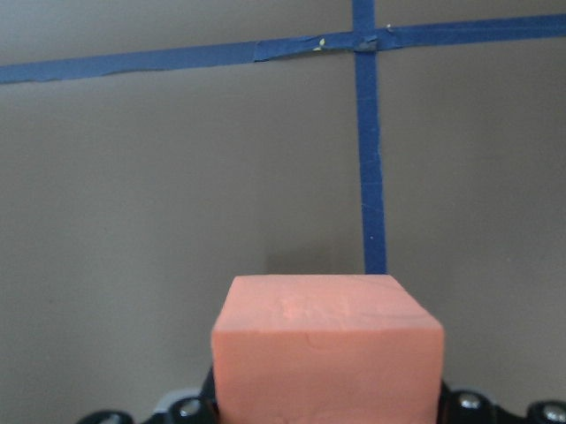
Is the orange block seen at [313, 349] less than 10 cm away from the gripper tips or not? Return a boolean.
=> True
